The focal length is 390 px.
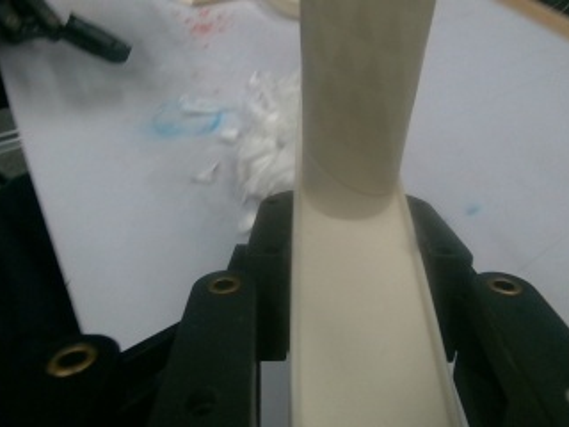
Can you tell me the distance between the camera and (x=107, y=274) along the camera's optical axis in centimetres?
21.2

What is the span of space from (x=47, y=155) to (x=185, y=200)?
0.336 ft

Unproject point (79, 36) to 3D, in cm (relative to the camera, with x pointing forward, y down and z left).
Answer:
(27.0, -12.0, 13.9)

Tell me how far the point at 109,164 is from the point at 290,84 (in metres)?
0.15

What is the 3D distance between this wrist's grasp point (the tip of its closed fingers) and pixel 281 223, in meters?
0.03

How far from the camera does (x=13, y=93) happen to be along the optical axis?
305 millimetres

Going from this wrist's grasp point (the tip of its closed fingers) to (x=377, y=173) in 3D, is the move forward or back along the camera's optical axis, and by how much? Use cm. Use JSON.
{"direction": "back", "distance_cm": 2.0}

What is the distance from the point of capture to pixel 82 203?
0.24m

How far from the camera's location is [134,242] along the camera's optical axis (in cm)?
22.4

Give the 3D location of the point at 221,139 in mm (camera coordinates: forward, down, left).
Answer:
(277, -52, 44)

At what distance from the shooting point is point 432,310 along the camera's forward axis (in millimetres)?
70

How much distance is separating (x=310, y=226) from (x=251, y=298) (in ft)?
0.09

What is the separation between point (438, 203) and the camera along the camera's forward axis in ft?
0.80

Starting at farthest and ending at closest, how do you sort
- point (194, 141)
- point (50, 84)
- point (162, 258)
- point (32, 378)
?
point (50, 84) > point (194, 141) > point (162, 258) > point (32, 378)

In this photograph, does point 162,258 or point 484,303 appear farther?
point 162,258

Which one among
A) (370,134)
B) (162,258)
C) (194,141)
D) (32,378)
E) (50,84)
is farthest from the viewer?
(50,84)

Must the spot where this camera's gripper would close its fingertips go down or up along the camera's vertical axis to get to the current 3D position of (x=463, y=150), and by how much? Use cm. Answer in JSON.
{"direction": "up", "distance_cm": 5.3}

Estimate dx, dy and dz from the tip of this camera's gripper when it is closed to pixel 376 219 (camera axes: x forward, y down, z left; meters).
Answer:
(-0.021, -0.005, -0.005)

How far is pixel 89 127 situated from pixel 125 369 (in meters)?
0.26

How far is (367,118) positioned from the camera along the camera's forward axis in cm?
8.3

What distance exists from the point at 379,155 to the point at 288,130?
0.20m

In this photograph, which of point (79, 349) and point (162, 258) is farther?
point (162, 258)

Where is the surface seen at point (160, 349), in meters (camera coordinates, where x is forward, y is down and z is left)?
(0.070, 0.024, 0.022)

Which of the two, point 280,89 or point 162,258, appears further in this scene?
point 280,89

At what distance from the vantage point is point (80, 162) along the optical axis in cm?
26.1

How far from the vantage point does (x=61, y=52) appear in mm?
338
